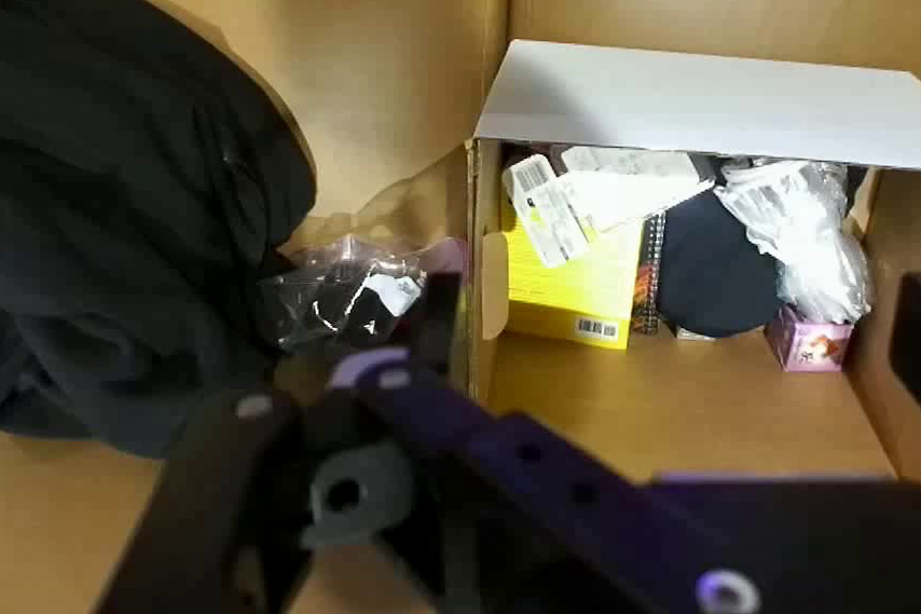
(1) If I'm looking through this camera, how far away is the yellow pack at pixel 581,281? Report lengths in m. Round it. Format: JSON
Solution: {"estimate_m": 0.82}
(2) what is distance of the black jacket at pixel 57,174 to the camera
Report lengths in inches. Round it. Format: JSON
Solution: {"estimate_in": 25}
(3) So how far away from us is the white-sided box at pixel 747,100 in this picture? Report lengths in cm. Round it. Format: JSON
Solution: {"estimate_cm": 65}
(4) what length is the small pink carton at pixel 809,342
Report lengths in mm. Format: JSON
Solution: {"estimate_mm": 81}
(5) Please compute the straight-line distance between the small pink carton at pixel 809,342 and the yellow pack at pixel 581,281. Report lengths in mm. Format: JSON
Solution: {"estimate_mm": 242}
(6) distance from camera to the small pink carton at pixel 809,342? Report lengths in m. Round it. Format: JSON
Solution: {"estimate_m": 0.81}
